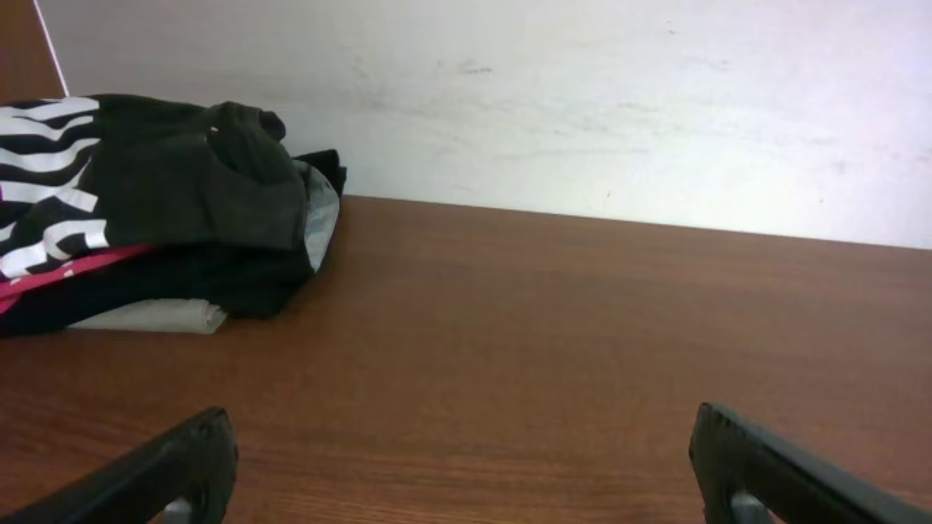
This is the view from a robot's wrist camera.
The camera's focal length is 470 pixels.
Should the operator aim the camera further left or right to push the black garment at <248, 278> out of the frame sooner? right
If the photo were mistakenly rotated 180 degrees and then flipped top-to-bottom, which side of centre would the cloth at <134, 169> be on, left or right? right
